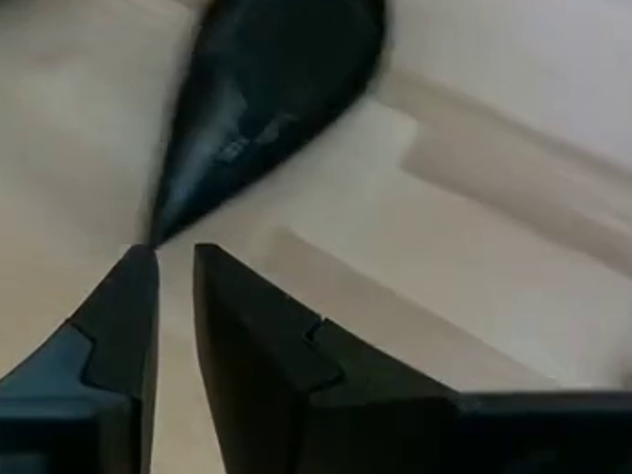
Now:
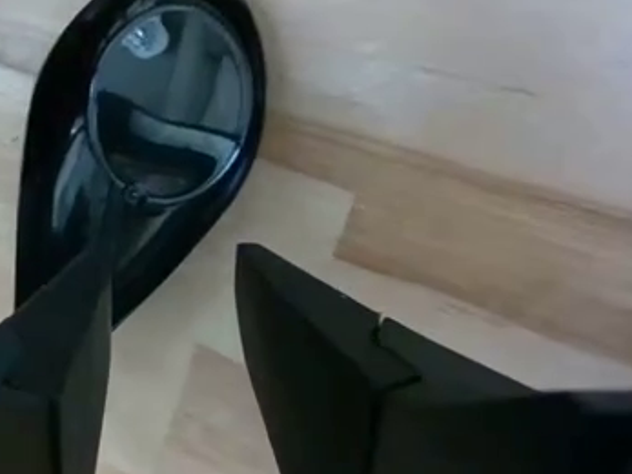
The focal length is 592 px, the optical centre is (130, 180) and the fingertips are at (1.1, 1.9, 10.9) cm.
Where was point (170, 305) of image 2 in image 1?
[258, 199]
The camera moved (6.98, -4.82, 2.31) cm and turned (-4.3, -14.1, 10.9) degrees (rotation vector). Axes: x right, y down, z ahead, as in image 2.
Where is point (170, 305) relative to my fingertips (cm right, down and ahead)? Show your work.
In image 1: (258, 199)
Lens distortion: small
Corrected for the turn = (258, 199) rotated by (4.3, 14.1, -10.9) degrees = (419, 113)
Disparity in x = 419 − 170 = 249 px
Pixels from centre = 419 − 130 = 289 px
Depth = (focal length × move right − pixels from centre × move ahead) / disparity = (592 × 6.98 − 289 × 2.31) / 249 = (4132.16 − 667.59) / 249 = 3464.57 / 249 = 13.9 cm
Right of the camera = (x − centre x) × depth / focal length = (170 − 130) × 13.9 / 592 = 0.9 cm
Down from the camera = (y − centre y) × depth / focal length = (305 − 180) × 13.9 / 592 = 2.9 cm
Offset = (right, down, depth) − fingertips = (0.9, 2.9, 13.9) − (1.1, 1.9, 10.9) = (-0.2, 1.0, 3.0) cm
Would the fingertips close on that exact spot? no
